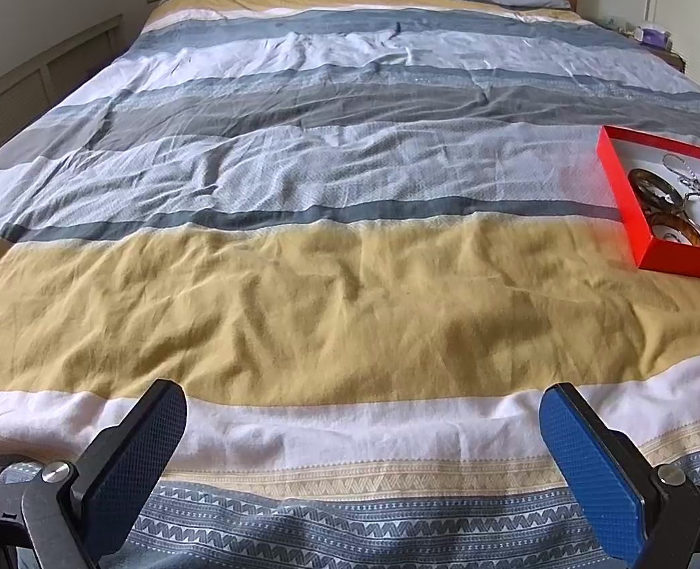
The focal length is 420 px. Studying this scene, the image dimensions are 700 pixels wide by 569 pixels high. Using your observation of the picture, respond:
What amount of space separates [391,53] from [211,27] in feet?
2.367

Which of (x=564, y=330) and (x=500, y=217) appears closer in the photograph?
(x=564, y=330)

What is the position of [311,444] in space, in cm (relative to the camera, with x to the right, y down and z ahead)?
(-2.1, 8.6, 21.3)

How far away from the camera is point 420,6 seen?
3.766ft

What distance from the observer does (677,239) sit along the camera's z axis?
325 mm

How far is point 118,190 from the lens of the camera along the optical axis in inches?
16.52

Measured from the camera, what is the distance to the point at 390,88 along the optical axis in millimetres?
584

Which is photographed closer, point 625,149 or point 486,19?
point 625,149

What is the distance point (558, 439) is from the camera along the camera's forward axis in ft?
0.316

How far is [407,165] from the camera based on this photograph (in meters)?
0.423

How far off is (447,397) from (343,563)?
11.3cm

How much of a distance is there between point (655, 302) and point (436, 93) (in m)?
0.441

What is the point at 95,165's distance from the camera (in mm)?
474

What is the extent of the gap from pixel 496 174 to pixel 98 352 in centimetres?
40.3

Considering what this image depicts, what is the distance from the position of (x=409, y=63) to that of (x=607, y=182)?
45.1 centimetres

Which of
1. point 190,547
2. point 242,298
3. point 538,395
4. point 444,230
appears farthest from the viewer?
point 444,230

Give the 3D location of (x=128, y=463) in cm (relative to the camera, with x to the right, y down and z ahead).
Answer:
(-4.9, 4.0, 7.6)

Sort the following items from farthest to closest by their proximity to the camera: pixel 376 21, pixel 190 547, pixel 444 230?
pixel 376 21 > pixel 444 230 > pixel 190 547

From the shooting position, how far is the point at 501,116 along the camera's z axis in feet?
1.657

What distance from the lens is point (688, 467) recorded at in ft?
0.575

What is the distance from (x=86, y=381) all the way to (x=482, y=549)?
0.908ft

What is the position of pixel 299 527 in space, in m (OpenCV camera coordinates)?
(-0.025, 0.117, 0.175)
